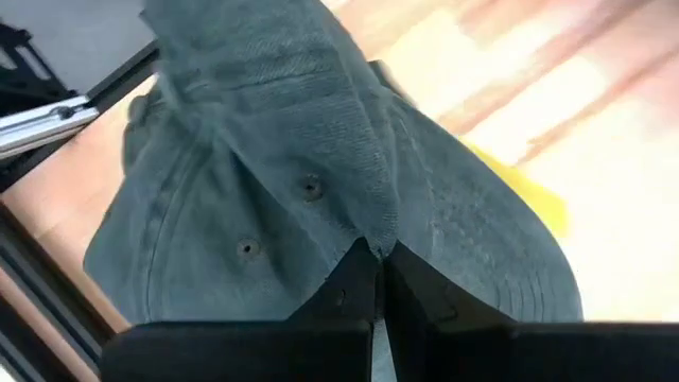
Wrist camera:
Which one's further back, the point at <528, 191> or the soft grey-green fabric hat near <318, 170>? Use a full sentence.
Seen from the camera, of the point at <528, 191> and the soft grey-green fabric hat near <318, 170> the further one is the point at <528, 191>.
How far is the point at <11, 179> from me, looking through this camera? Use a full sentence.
From the viewpoint of this photo, the point at <11, 179> is 27.3 cm away.
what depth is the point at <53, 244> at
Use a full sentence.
From the viewpoint of this photo, the point at <53, 244> is 27.6 cm away.
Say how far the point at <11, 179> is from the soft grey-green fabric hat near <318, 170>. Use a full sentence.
The actual distance between the point at <11, 179> and the soft grey-green fabric hat near <318, 170> is close to 31.2 cm.
